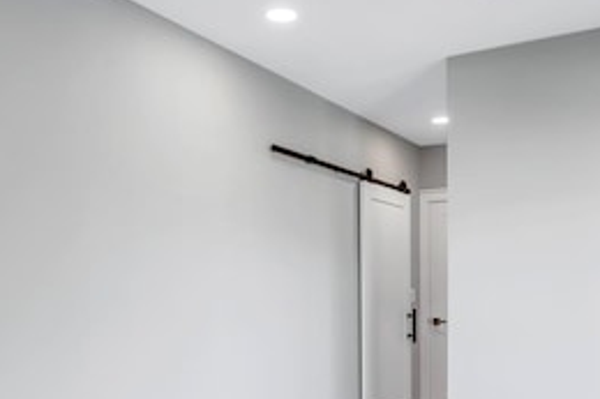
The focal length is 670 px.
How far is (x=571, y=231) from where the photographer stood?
3659mm

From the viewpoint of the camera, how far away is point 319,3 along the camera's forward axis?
135 inches

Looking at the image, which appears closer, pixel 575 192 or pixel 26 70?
pixel 26 70

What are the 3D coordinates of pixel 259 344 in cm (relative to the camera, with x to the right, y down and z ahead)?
(-25, 91, 405)

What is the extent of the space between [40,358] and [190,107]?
1.58 metres

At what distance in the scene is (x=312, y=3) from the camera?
342cm

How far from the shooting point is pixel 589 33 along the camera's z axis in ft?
12.3

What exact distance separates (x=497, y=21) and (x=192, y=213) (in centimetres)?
188

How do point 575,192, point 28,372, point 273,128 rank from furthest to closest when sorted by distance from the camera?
point 273,128 > point 575,192 > point 28,372

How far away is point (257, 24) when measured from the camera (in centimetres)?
368

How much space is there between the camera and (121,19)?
11.0 ft

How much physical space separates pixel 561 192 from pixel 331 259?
177cm

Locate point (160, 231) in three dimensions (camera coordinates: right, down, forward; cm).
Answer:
(-70, 18, 343)

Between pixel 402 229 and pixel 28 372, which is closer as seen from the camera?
pixel 28 372

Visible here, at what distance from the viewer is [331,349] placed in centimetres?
478

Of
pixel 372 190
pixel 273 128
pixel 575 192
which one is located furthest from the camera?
pixel 372 190

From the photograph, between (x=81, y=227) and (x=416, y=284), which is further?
(x=416, y=284)

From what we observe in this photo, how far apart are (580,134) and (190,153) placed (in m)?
2.12

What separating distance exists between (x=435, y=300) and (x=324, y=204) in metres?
2.07

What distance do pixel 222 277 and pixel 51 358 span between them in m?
1.22

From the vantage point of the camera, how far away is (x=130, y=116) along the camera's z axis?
3331 mm

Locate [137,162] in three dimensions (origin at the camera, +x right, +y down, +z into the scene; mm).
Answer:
(-776, -156, 3339)

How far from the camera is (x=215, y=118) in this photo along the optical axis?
154 inches
